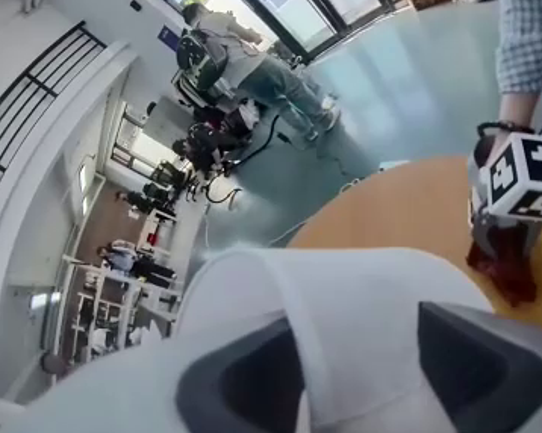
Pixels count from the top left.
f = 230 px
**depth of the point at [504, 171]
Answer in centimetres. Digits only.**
13.1

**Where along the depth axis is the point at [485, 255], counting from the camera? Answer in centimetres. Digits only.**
24.3

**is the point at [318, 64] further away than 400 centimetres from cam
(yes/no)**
No

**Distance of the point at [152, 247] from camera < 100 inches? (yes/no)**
No

